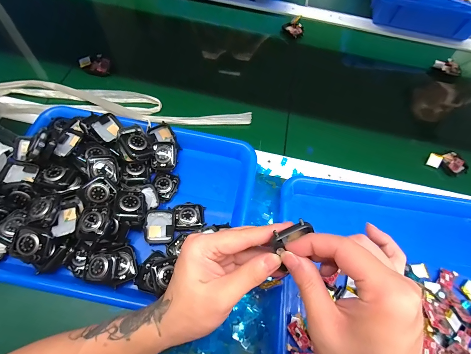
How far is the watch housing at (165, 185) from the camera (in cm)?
35.1
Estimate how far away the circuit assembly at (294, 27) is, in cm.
53.6
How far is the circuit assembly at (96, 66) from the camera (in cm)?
45.6
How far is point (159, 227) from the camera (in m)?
0.321
